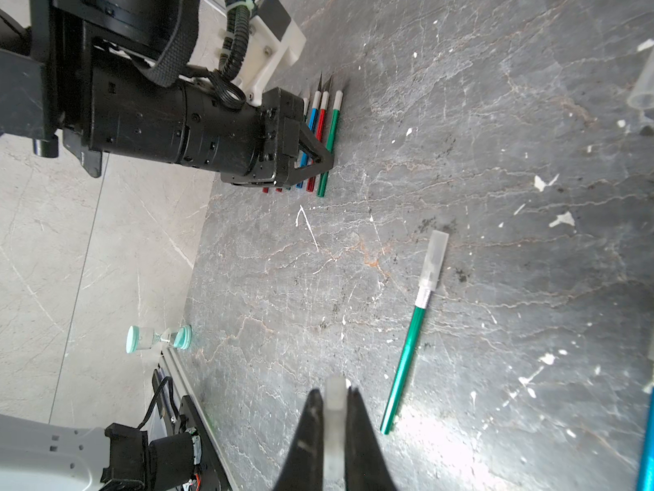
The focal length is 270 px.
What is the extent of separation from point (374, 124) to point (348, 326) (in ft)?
0.606

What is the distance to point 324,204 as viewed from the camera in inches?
12.18

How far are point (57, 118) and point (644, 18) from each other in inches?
12.43

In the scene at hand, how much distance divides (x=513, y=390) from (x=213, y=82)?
10.72 inches

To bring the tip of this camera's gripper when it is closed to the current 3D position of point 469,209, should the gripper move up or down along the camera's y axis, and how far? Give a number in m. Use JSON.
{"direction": "up", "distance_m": 0.074}

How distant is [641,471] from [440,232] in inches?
5.49

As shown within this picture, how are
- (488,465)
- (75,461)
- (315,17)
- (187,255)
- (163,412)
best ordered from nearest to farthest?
1. (488,465)
2. (75,461)
3. (315,17)
4. (163,412)
5. (187,255)

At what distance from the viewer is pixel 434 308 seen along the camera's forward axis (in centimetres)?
19.8

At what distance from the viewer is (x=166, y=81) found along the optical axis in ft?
0.561

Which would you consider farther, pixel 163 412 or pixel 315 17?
pixel 163 412

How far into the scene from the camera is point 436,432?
183mm

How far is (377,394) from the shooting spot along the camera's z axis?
0.222 m

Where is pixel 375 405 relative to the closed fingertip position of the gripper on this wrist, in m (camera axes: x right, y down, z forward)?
(0.036, 0.070, 0.126)

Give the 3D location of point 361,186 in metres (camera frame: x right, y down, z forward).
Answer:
(0.034, -0.054, 0.271)

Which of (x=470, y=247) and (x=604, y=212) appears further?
(x=470, y=247)

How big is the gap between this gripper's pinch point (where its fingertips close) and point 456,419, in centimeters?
12.6

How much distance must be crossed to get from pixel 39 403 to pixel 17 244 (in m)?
0.300

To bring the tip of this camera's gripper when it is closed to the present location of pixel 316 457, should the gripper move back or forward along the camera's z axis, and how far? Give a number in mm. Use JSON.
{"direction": "back", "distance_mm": 29}

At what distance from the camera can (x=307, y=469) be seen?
0.062 meters

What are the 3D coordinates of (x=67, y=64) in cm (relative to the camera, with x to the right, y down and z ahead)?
(-14.3, -9.3, 15.7)

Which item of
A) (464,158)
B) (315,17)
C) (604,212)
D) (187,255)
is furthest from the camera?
(187,255)

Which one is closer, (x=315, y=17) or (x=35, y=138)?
(x=35, y=138)

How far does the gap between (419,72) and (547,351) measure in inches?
8.71

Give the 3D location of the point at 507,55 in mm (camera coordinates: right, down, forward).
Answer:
(126, -123, 186)

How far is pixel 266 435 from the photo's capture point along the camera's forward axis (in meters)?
0.321

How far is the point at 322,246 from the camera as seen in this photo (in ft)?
0.988

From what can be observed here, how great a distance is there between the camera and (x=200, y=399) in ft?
1.542
